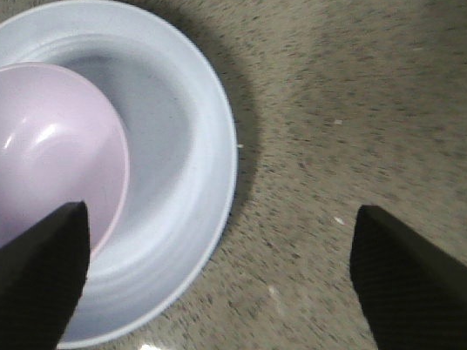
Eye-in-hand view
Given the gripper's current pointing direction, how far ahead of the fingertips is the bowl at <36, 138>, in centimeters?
18.2 cm.
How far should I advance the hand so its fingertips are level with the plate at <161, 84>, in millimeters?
192 mm.
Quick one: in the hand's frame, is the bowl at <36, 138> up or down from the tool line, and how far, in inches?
1.8 in down.
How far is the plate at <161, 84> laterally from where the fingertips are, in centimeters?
4.3 cm left.
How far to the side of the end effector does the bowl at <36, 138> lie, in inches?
5.2 in left.
